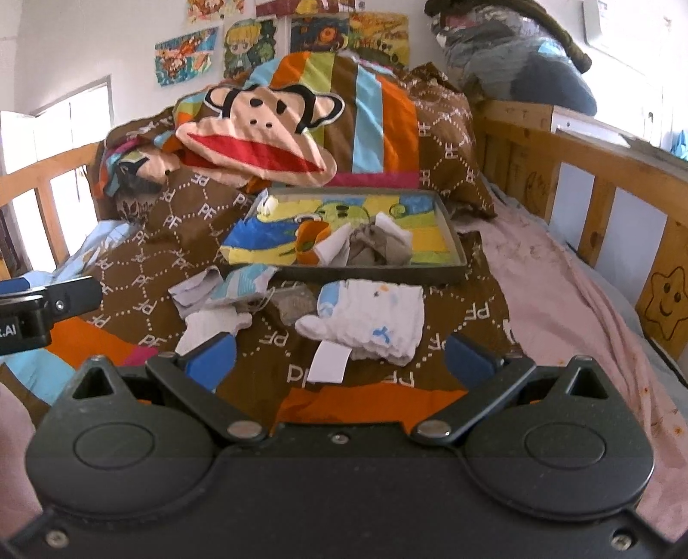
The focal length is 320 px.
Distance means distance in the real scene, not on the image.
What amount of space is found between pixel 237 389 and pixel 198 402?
25.6cm

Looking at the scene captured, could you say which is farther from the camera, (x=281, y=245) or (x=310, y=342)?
(x=281, y=245)

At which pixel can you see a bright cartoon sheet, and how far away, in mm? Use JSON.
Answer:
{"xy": [275, 234], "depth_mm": 579}

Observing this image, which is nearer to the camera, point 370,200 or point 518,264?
point 518,264

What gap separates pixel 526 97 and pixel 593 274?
0.706m

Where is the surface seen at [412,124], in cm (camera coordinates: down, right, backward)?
(-29.3, 14.7, -62.6)

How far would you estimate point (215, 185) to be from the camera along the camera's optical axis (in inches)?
24.05

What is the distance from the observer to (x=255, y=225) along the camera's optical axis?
1.883ft

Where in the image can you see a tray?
(374, 273)

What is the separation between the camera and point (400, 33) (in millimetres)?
1147

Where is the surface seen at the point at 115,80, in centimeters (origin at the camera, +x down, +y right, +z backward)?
(-103.4, -127.8, -125.1)

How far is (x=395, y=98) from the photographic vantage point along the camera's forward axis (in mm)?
661

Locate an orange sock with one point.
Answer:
(312, 241)

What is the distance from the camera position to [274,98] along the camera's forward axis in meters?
0.664

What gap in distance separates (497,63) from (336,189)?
77.4 cm

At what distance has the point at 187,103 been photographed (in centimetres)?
66.1

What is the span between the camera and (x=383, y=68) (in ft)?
2.963

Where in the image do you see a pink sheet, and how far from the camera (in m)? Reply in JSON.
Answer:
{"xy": [551, 284], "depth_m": 0.414}

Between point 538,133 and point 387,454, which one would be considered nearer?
point 387,454

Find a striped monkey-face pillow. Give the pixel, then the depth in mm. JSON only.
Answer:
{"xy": [258, 129], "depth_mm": 629}

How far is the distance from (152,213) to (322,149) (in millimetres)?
379

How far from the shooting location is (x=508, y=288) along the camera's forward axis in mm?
417
